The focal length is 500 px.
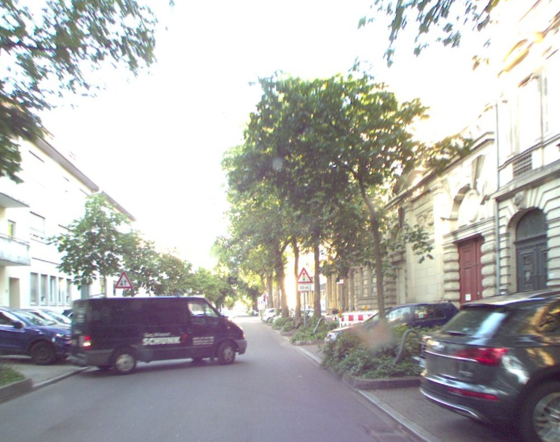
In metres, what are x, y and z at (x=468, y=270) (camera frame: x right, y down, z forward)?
(7.42, 2.05, 20.43)

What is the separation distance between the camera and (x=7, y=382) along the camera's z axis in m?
9.30

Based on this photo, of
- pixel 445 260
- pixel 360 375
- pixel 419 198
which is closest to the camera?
pixel 360 375

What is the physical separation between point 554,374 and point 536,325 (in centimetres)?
56

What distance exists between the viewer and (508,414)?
16.0ft

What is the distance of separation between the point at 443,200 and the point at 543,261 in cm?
707

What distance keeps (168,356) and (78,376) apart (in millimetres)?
2304

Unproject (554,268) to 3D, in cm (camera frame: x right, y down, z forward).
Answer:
(753, 137, 1436)

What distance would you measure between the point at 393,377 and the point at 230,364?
19.2ft

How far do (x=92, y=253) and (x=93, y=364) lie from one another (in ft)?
26.1

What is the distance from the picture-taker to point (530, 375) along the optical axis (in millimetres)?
4878

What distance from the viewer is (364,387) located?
9121 mm

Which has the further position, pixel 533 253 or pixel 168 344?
pixel 533 253

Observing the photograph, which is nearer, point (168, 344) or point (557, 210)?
point (168, 344)

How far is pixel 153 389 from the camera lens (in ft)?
31.5

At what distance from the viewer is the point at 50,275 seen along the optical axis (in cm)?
2856

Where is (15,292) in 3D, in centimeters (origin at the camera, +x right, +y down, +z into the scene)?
(-1322, 355, 2415)

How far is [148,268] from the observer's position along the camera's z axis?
29047 mm

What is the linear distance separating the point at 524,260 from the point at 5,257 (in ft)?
64.8

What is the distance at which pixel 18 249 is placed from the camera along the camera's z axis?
866 inches

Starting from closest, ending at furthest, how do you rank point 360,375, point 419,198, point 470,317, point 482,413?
1. point 482,413
2. point 470,317
3. point 360,375
4. point 419,198

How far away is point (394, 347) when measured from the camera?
10.6 m

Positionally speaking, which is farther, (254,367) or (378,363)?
(254,367)
